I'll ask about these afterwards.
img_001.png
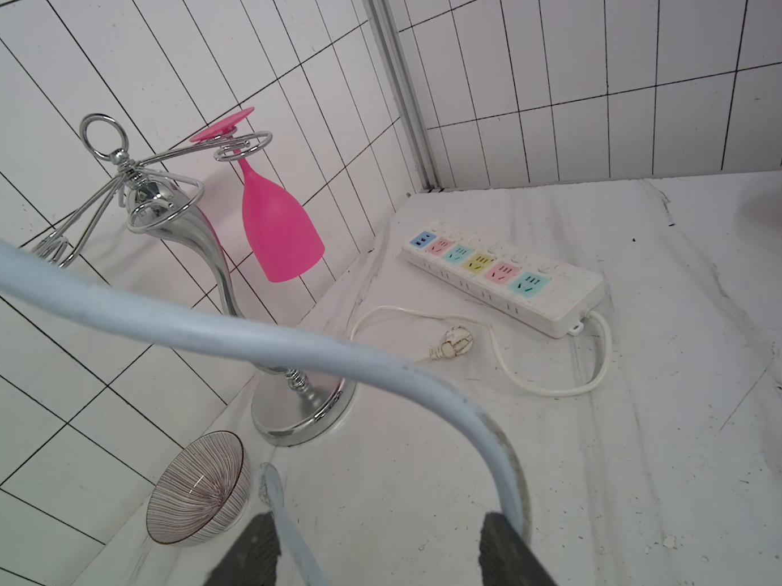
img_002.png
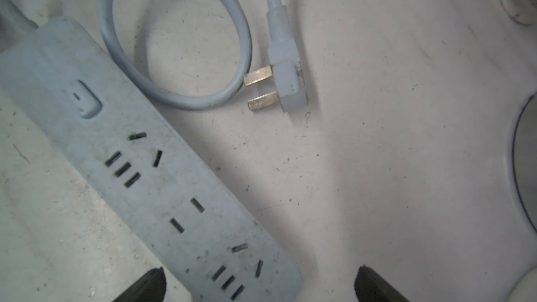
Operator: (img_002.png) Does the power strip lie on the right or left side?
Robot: Left.
